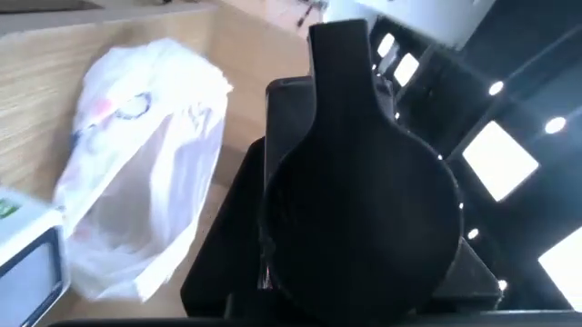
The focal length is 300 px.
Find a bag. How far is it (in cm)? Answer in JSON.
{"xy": [134, 183], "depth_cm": 46.6}
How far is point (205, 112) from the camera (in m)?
0.482
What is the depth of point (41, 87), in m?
0.244
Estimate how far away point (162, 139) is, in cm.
46.6
